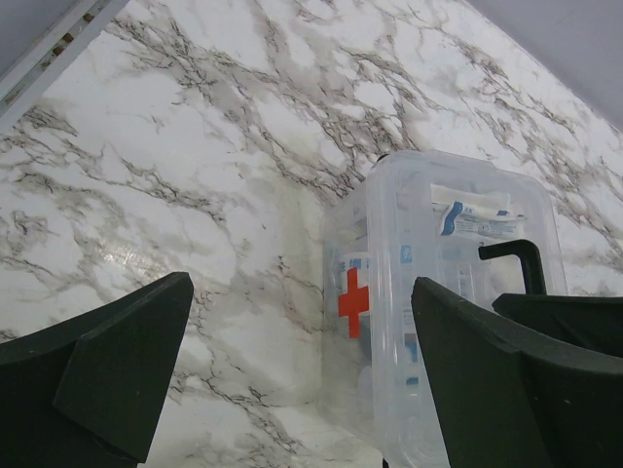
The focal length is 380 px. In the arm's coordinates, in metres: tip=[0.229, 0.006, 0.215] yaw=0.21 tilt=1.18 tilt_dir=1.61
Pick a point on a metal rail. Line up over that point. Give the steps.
Metal rail: at (48, 49)
Spot straight below the gripper: (218, 319)
Error right in the picture ≈ -0.168 m
Error up in the picture ≈ 0.239 m
Picture right, in the arm's axes = (cos(yaw), sin(yaw)) = (cos(0.21), sin(0.21)) = (0.978, 0.208)
Picture up, in the arm's axes = (-sin(yaw), cos(yaw)) = (-0.208, 0.978)
Move = error right × picture right + error up × picture up = -0.168 × (0.978, 0.208) + 0.239 × (-0.208, 0.978) = (-0.214, 0.199) m
Target = tip + move = (0.229, 0.006) + (-0.214, 0.199) = (0.015, 0.205) m
Distance to move = √((-0.214)² + 0.199²) = 0.292 m
Lined up already (within 0.02 m)? 0.292 ≥ 0.02, so no
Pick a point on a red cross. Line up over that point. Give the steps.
Red cross: at (351, 302)
Spot straight below the gripper: (218, 319)
Error right in the picture ≈ 0.096 m
Error up in the picture ≈ 0.011 m
Picture right, in the arm's axes = (cos(yaw), sin(yaw)) = (cos(0.21), sin(0.21)) = (0.978, 0.208)
Picture up, in the arm's axes = (-sin(yaw), cos(yaw)) = (-0.208, 0.978)
Move = error right × picture right + error up × picture up = 0.096 × (0.978, 0.208) + 0.011 × (-0.208, 0.978) = (0.092, 0.031) m
Target = tip + move = (0.229, 0.006) + (0.092, 0.031) = (0.321, 0.037) m
Distance to move = √(0.092² + 0.031²) = 0.097 m
Lined up already (within 0.02 m)? 0.097 ≥ 0.02, so no
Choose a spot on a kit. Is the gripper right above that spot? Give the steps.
Kit: at (457, 283)
Spot straight below the gripper: (218, 319)
Error right in the picture ≈ 0.161 m
Error up in the picture ≈ 0.023 m
Picture right, in the arm's axes = (cos(yaw), sin(yaw)) = (cos(0.21), sin(0.21)) = (0.978, 0.208)
Picture up, in the arm's axes = (-sin(yaw), cos(yaw)) = (-0.208, 0.978)
Move = error right × picture right + error up × picture up = 0.161 × (0.978, 0.208) + 0.023 × (-0.208, 0.978) = (0.153, 0.056) m
Target = tip + move = (0.229, 0.006) + (0.153, 0.056) = (0.382, 0.062) m
Distance to move = √(0.153² + 0.056²) = 0.163 m
Lined up (within 0.02 m)? 0.163 ≥ 0.02, so no
